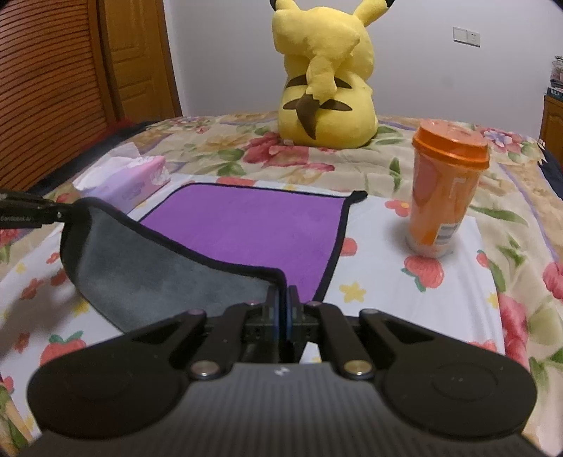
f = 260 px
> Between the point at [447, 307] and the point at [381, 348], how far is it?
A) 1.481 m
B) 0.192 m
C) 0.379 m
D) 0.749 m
B
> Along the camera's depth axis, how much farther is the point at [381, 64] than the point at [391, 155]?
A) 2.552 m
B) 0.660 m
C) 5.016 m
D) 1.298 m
B
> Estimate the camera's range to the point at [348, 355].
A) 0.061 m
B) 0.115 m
A
